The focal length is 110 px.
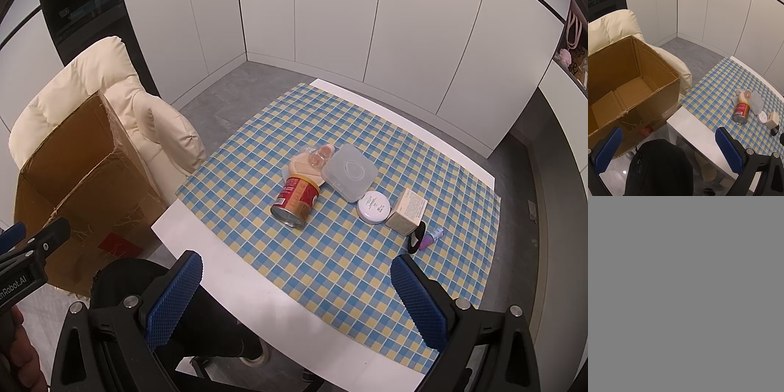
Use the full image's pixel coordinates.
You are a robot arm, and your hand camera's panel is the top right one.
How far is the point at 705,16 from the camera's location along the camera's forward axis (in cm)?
105.4

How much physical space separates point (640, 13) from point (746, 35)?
115.2cm

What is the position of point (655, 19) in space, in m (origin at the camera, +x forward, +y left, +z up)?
(1.003, 0.308, 0.907)

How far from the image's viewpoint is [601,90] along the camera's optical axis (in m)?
0.368

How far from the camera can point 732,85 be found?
0.468 meters

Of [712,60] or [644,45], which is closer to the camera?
[644,45]

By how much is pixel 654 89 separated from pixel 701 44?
1251 millimetres

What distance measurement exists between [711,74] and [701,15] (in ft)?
3.509

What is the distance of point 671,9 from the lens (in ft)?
3.516

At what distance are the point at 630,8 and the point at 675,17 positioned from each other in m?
0.742

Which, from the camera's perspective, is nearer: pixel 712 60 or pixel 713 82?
pixel 713 82

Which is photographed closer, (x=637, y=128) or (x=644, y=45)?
(x=637, y=128)

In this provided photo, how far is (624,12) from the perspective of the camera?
0.378 metres

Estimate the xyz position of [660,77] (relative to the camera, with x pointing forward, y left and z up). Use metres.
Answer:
(0.344, 0.082, 0.065)

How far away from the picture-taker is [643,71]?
0.432 metres

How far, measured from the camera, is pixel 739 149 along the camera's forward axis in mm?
73

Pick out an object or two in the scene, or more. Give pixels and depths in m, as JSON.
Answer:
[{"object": "cream armchair", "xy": [597, 32], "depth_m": 0.343}, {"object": "empty open cardboard box", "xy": [619, 97], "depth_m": 0.412}]

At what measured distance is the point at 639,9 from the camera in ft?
2.413
